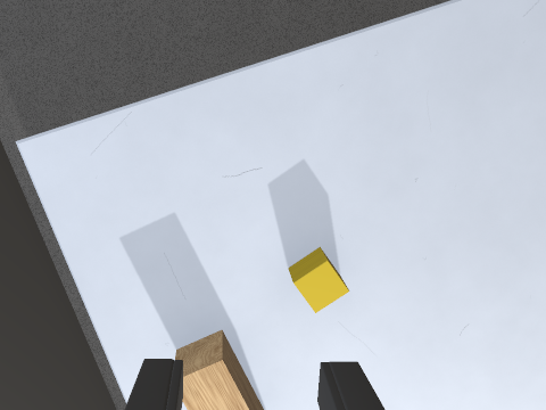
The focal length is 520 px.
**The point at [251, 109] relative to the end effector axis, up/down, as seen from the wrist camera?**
up by 0.058 m

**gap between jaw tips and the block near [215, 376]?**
0.225 m

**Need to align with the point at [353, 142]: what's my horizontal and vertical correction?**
right by 0.084 m, up by 0.034 m

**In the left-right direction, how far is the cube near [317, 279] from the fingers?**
right by 0.058 m

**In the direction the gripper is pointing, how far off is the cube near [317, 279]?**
0.204 m

